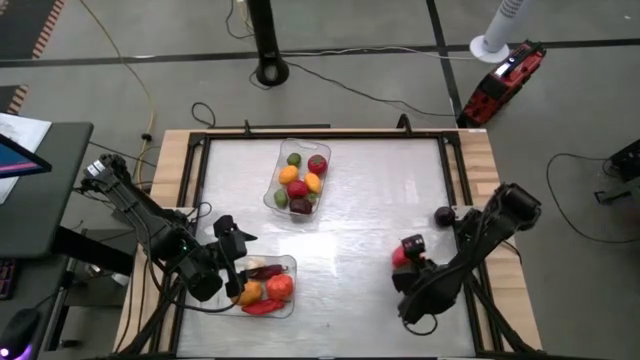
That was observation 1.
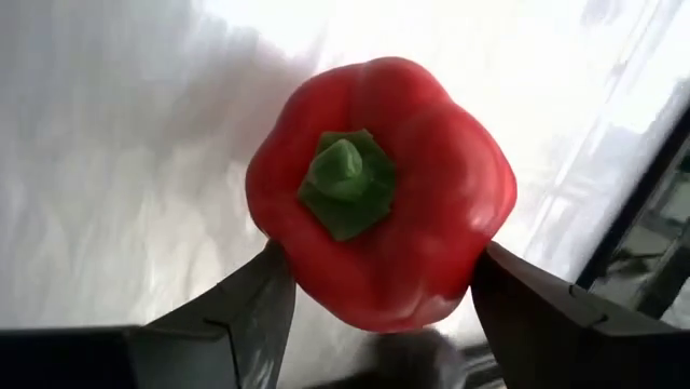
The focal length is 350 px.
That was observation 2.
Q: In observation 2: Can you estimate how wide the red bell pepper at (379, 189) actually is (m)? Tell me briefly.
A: The breadth of the red bell pepper at (379, 189) is about 0.071 metres.
